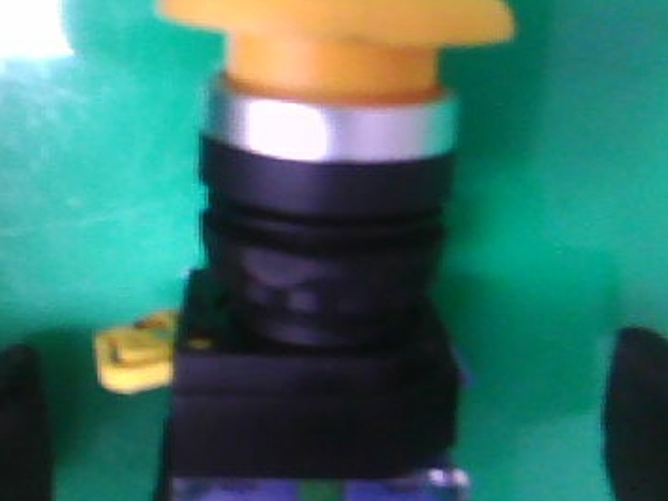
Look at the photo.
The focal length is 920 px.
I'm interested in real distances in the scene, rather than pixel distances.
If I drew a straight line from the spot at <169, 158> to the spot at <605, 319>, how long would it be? 0.066 m.
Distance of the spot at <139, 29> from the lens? 0.115 m.
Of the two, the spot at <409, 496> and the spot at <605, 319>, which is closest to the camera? The spot at <409, 496>.
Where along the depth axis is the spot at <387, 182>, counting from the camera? 0.093 m.
